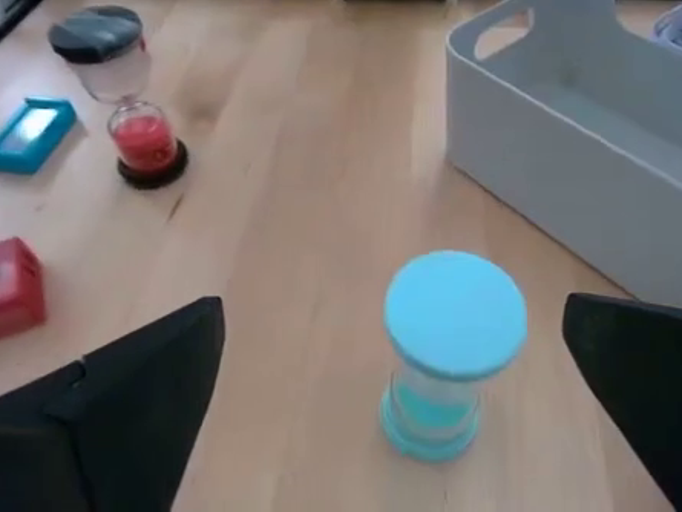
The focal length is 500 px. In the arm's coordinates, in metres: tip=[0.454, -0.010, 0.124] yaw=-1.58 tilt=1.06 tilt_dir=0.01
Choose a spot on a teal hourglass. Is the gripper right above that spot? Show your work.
Teal hourglass: at (451, 350)
Where the gripper would land: (390, 482)
Offset right in the image ≈ 0.016 m
Offset up in the image ≈ 0.012 m
Image right, in the arm's axes = (cos(yaw), sin(yaw)) = (cos(-1.58), sin(-1.58)) = (-0.009, -1.000)
Image up, in the arm's axes = (-sin(yaw), cos(yaw)) = (1.000, -0.009)
Move = offset right × image right + offset up × image up = 0.016 × (-0.009, -1.000) + 0.012 × (1.000, -0.009) = (0.012, -0.016) m
Target = tip + move = (0.454, -0.010) + (0.012, -0.016) = (0.466, -0.026) m
Distance to move = √(0.012² + (-0.016)²) = 0.02000 m
Lined up (within 0.02 m)? 0.02000 ≥ 0.02, so no
